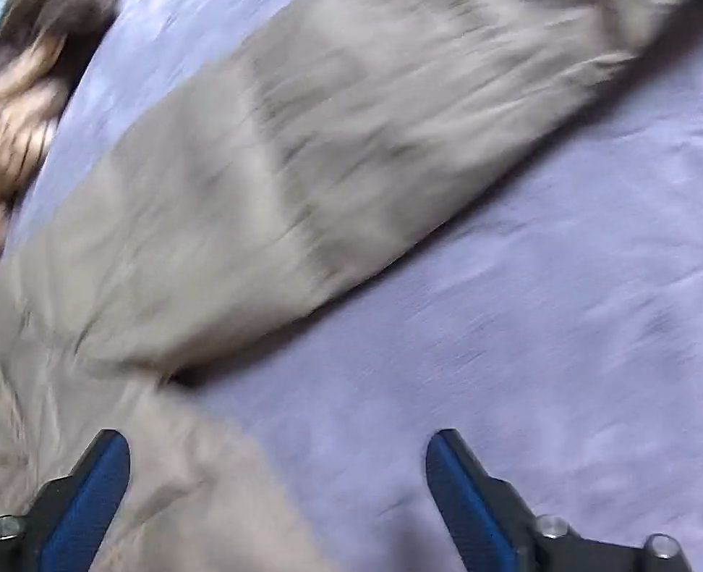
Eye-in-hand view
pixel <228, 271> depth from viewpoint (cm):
18.4
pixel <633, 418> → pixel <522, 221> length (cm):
7.8
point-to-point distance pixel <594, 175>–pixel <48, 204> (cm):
44.3
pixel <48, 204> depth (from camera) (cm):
35.8
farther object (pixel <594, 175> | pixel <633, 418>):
pixel <594, 175>
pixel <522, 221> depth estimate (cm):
15.3
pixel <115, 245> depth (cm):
23.2
